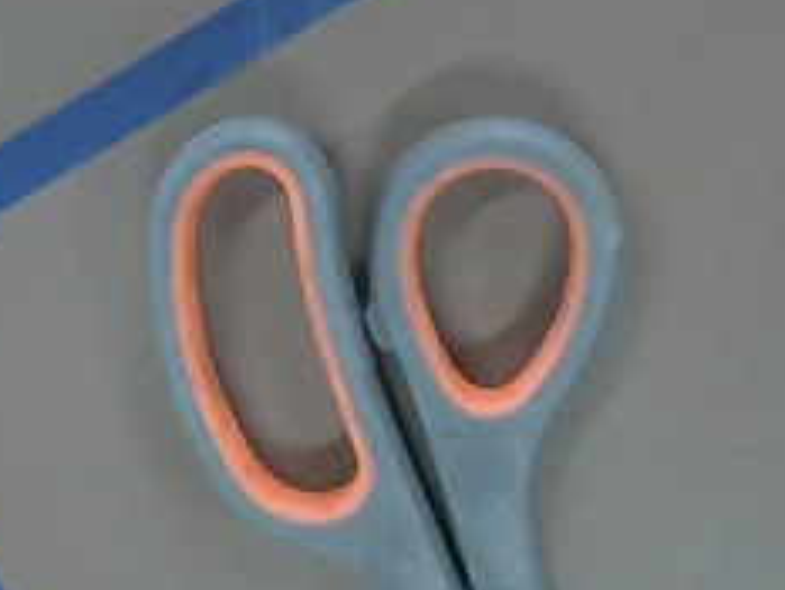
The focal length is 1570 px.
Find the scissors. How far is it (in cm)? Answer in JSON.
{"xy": [443, 541], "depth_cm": 24.7}
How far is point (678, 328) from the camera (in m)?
0.244
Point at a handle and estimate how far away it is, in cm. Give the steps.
Pixel: (368, 524)
Edge pixels: (195, 447), (382, 389)
Size in pixels = sqrt((382 - 195)^2 + (447 - 389)^2) = 196 px
Real size ≈ 3.1 cm
Depth = focal length * real size / size in pixels = 1570 * 3.1 / 196 = 24.8 cm
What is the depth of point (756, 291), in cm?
24.3
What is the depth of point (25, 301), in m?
0.251
